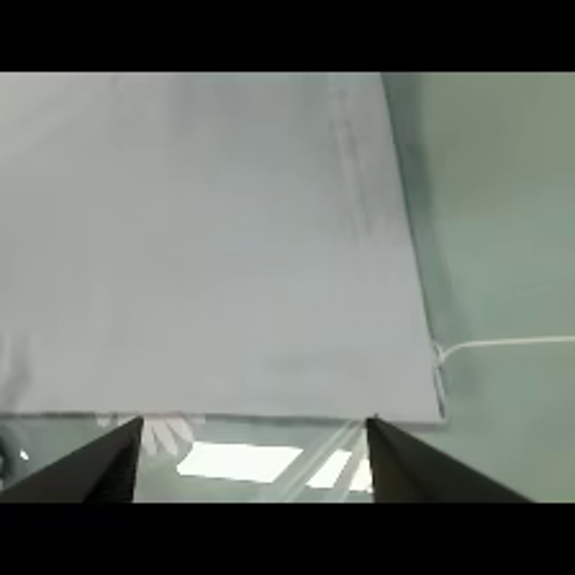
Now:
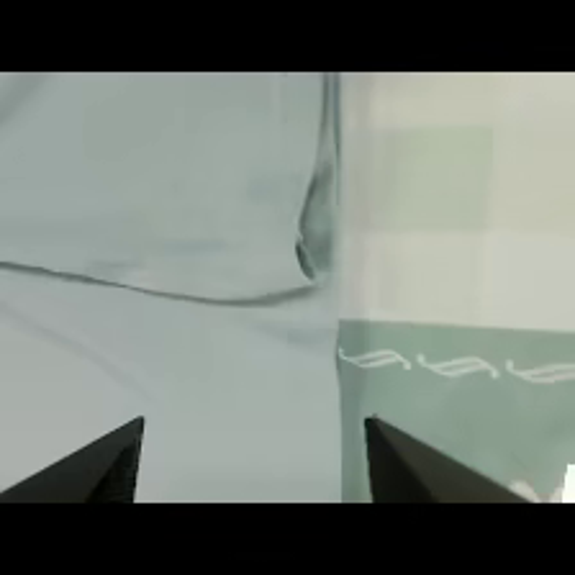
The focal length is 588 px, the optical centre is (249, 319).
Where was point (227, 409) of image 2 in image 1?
[306, 196]
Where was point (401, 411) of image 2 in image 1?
out of view
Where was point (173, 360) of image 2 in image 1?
[235, 146]
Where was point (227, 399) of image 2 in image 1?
[304, 179]
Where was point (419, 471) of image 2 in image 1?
on the gripper
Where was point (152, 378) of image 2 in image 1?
[216, 184]
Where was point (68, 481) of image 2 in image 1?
on the gripper
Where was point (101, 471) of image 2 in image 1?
on the gripper
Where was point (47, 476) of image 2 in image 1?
on the gripper
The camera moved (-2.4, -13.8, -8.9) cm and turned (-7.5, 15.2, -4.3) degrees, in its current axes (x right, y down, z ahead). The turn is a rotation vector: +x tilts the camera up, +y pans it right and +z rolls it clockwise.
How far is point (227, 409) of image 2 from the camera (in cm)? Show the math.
In image 1: (306, 196)
Lens distortion: small
With the camera's turn undone = (306, 196) rotated by (7.5, -15.2, 4.3) degrees = (161, 110)
Parallax in y = 110 - 409 = -299 px
Pixels from centre = 110 - 319 = -209 px
Depth = (focal length × move down - pixels from centre × move ahead) / parallax = (588 × (-13.8) - (-209) × (-8.9)) / (-299) = (-8114.4 - 1860.1) / (-299) = -9974.5 / (-299) = 33.4 cm
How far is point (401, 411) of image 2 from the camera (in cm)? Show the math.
In image 1: out of view, so can't triangulate
Depth ≈ 29.0 cm
